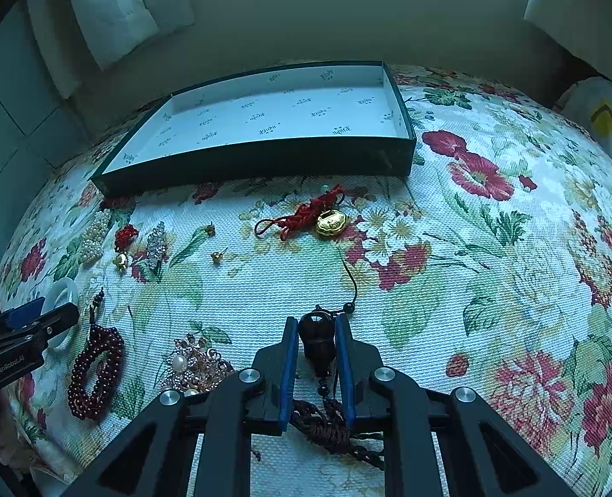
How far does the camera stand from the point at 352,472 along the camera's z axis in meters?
0.087

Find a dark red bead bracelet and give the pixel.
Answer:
[95, 372]

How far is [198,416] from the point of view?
0.197 feet

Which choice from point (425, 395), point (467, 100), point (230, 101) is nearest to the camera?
point (425, 395)

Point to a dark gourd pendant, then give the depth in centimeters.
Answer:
(316, 337), 10.8 centimeters

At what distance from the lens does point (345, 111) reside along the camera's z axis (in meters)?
0.258

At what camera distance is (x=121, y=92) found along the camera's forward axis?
516 mm

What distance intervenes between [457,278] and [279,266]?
0.352 feet

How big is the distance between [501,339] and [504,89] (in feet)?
1.716

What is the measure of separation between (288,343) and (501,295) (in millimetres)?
127

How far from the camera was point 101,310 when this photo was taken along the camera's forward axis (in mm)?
160

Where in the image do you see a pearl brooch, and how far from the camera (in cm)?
(194,365), 11.8 cm

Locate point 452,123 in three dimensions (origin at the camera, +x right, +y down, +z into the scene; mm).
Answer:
(157, -139, 232)

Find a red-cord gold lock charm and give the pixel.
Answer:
[329, 222]

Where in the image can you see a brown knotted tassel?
[332,428]

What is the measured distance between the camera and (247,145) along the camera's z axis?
7.12 inches

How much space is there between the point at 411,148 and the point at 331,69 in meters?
0.217

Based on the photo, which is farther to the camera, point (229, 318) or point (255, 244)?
point (255, 244)

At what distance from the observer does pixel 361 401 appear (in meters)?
0.064

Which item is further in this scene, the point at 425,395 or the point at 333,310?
the point at 333,310

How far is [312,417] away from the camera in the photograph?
3.95 inches

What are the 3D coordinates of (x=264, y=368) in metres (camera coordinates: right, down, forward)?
(-0.014, 0.039, 0.080)
